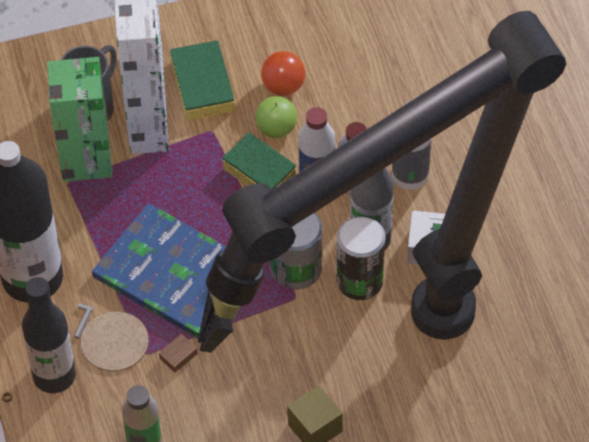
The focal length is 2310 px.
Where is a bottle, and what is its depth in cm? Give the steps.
Position in the image: (47, 340)
Endpoints: (24, 339), (68, 331)
Apparent span = sqrt((68 - 24)^2 + (339 - 331)^2) = 45 px
Physical span: about 6.0 cm
Distance = focal length * physical span / apparent span = 2310 * 6.0 / 45 = 308.0 cm
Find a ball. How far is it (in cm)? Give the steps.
Position in the image: (282, 73)
Endpoints: (261, 73), (305, 73)
Apparent span = 305 - 261 = 44 px
Physical span: about 6.4 cm
Distance = focal length * physical span / apparent span = 2310 * 6.4 / 44 = 336.0 cm
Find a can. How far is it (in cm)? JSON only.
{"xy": [301, 256], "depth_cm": 318.9}
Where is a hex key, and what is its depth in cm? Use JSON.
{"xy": [84, 319], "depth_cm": 323.3}
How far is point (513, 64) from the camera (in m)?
2.77
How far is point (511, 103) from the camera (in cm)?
283.6
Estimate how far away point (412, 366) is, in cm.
319.7
